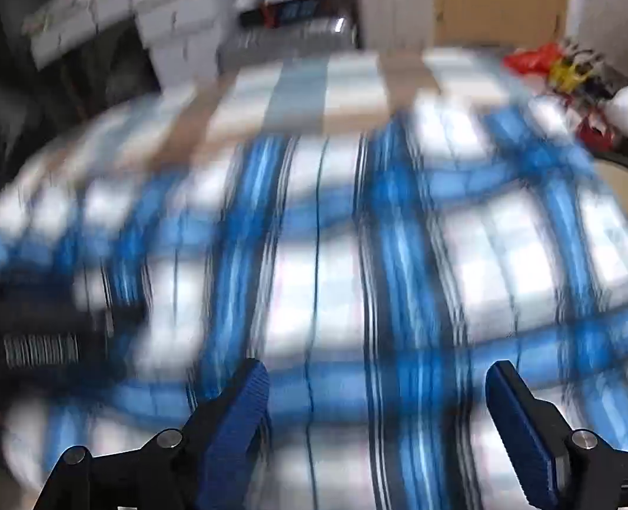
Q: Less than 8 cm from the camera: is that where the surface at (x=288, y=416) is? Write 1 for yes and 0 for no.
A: 0
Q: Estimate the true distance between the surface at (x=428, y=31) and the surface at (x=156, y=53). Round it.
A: 1.04 m
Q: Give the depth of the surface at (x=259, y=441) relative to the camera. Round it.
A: 0.13 m
